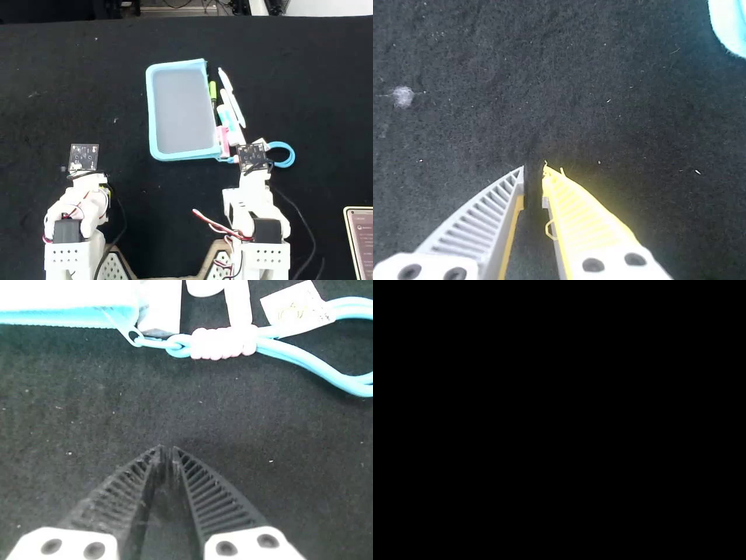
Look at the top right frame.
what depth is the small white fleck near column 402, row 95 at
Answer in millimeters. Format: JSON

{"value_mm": 141}

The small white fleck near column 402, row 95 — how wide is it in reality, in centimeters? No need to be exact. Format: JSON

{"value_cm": 1}

